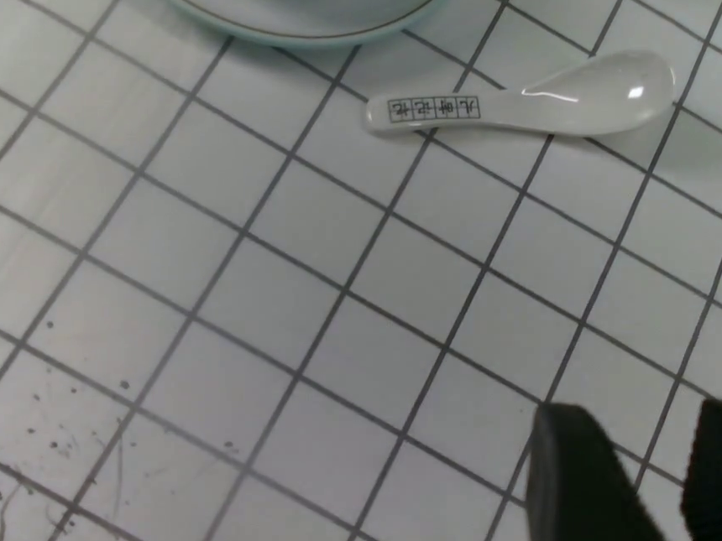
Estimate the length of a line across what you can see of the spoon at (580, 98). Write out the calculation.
Physical size ≈ 11.7 cm
Endpoints: (408, 130), (674, 82)
Size in the image = √((674 − 408)² + (130 − 82)²) = 270 px
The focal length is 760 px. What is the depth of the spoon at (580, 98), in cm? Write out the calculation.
Depth = focal length × physical size ÷ size in the image = 760 × 11.7 ÷ 270 = 32.9 cm
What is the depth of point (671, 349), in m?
0.34
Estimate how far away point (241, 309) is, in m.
0.30
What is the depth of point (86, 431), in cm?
28.3
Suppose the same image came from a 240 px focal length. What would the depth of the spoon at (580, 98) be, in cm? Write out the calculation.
Depth = focal length × physical size ÷ size in the image = 240 × 11.7 ÷ 270 = 10.4 cm
